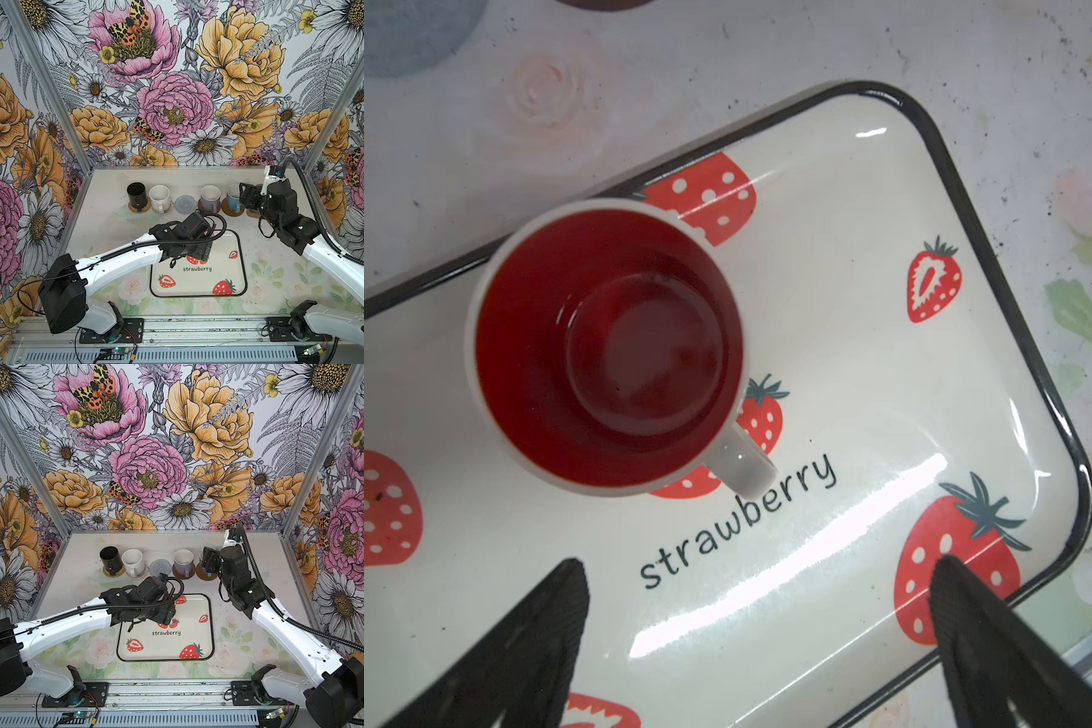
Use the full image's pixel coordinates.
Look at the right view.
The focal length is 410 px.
In the wrist cam view, is the shiny cream strawberry tray @ (1008, 301) up or down from where the gripper points, and by how much? -> Up 11 millimeters
From the jaws, how far left or right is the shiny cream strawberry tray @ (1008, 301)? -> Right 135 millimeters
If we only count the gripper's forward direction, how far is the shiny cream strawberry tray @ (1008, 301) from the fingertips? -> 145 millimeters
